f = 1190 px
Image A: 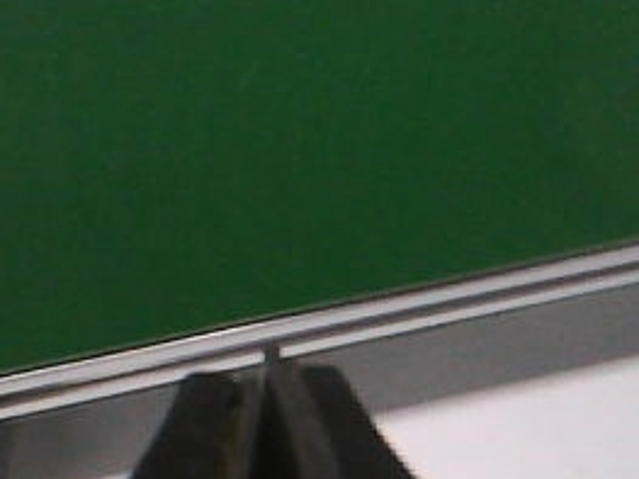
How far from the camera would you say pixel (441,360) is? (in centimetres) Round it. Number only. 39
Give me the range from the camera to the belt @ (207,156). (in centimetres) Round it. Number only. 34
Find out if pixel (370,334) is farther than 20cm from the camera Yes.
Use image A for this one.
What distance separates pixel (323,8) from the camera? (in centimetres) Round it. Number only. 38
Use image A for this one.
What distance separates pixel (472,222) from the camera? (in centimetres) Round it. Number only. 34
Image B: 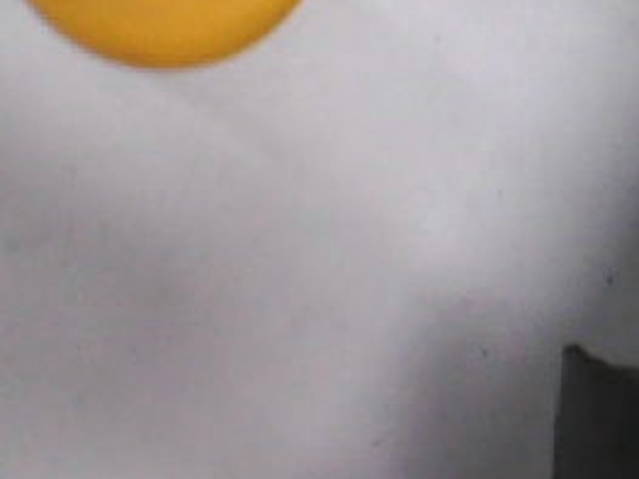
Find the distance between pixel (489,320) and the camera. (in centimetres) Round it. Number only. 23
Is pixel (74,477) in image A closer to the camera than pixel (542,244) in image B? No.
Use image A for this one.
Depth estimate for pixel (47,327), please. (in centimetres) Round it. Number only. 31
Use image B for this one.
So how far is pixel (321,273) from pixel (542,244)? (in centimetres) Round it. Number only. 4
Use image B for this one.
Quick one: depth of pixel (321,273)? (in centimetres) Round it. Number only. 22
